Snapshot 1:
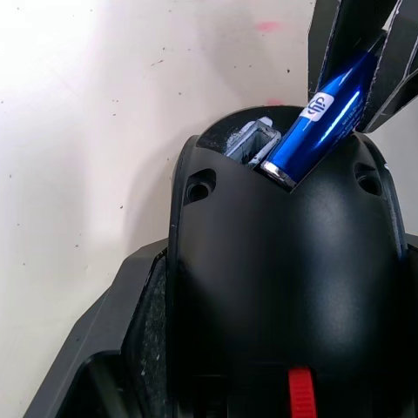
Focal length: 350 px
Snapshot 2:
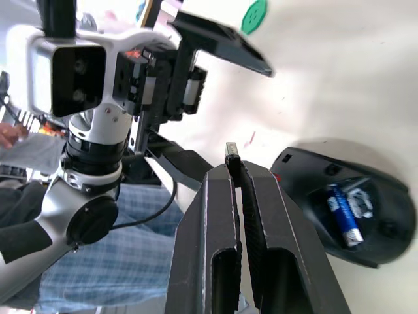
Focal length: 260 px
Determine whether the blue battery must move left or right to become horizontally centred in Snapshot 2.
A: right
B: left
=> B
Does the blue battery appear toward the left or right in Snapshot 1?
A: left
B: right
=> B
